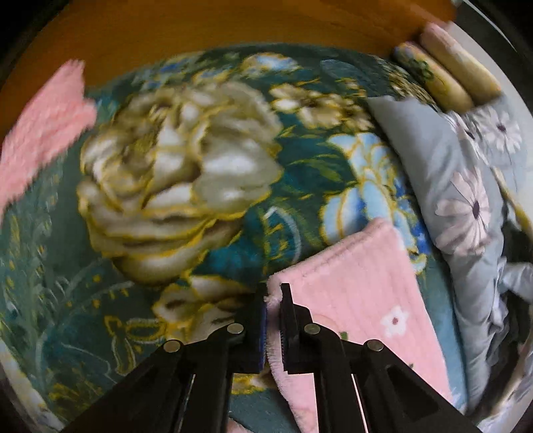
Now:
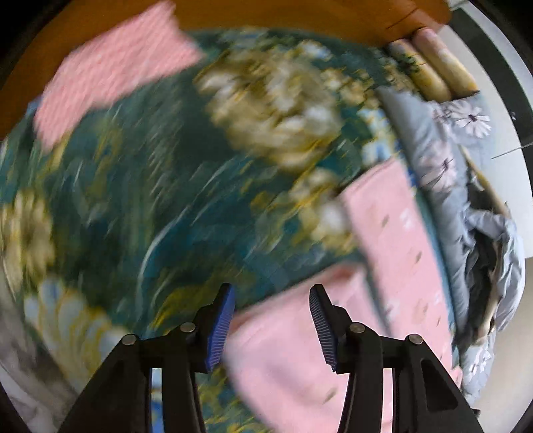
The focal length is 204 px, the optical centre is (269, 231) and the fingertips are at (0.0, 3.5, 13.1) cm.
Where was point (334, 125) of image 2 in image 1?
[262, 178]
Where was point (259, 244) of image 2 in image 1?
[115, 367]
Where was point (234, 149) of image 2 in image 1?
[94, 249]
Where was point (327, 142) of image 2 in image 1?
[242, 211]
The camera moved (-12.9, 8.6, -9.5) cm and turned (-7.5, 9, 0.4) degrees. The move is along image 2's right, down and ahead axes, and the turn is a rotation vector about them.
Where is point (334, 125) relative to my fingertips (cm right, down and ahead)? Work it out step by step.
Match in image 1: (262, 178)
Lens distortion: too large to triangulate
Depth by eye ≈ 26.1 cm
Right of the camera ≈ 9.7 cm
Down from the camera ≈ -15.5 cm
Offset = (right, down, depth) - fingertips = (9.7, -15.5, 26.1) - (0.0, 3.5, 13.1) = (9.7, -19.0, 13.0) cm
Between the fingers? no
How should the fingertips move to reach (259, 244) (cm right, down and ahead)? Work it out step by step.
Match in image 1: (115, 367)
Lens distortion: too large to triangulate
Depth by eye ≈ 18.7 cm
Right of the camera = (x - centre x) × depth / focal length = (259 - 269) × 18.7 / 204 = -0.9 cm
Down from the camera = (y - centre y) × depth / focal length = (244 - 231) × 18.7 / 204 = 1.2 cm
Offset = (right, down, depth) - fingertips = (-0.9, 1.2, 18.7) - (0.0, 3.5, 13.1) = (-0.9, -2.3, 5.6) cm
Between the fingers? no
